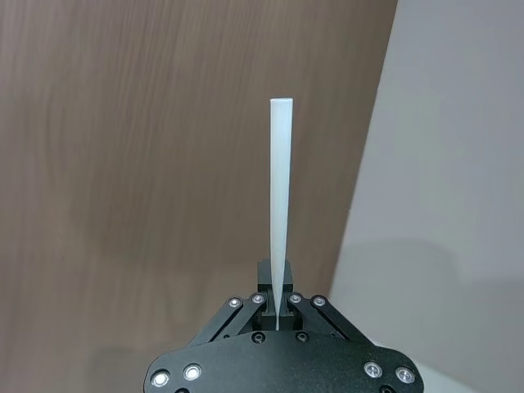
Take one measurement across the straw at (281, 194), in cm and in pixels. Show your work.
True size: about 9.4 cm
Endpoints: (281, 98), (281, 298)
Size in pixels = 298 - 98 = 200 px
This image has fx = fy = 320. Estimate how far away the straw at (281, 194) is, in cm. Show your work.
Depth = focal length * true size / size in pixels = 320 * 9.4 / 200 = 15.0 cm
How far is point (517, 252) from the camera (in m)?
0.464
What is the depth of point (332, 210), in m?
0.716
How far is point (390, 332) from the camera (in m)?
0.615
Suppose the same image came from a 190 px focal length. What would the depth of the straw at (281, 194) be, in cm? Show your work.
Depth = focal length * true size / size in pixels = 190 * 9.4 / 200 = 8.9 cm
